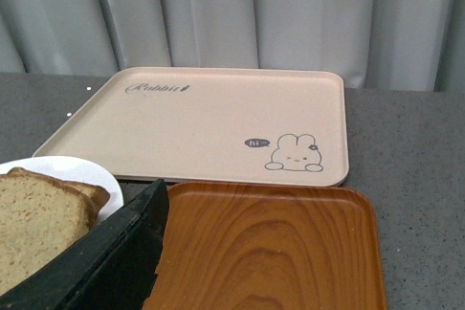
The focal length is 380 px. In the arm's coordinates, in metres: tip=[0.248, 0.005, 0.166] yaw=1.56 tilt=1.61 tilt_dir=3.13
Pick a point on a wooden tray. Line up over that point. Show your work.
Wooden tray: pixel (257, 255)
Where the gripper would land: below the image
Error right in the image: about -0.043 m
Error up in the image: about 0.164 m
Image right, in the arm's axes = (cos(yaw), sin(yaw)) = (cos(1.56), sin(1.56)) = (0.011, 1.000)
Image up, in the arm's axes = (-sin(yaw), cos(yaw)) = (-1.000, 0.011)
Move = error right * image right + error up * image up = -0.043 * (0.011, 1.000) + 0.164 * (-1.000, 0.011) = (-0.164, -0.041) m
Target = tip + move = (0.248, 0.005) + (-0.164, -0.041) = (0.084, -0.036) m
Distance to move = sqrt((-0.164)^2 + (-0.041)^2) = 0.169 m
Lined up to begin with (within 0.02 m)? 0.169 >= 0.02, so no
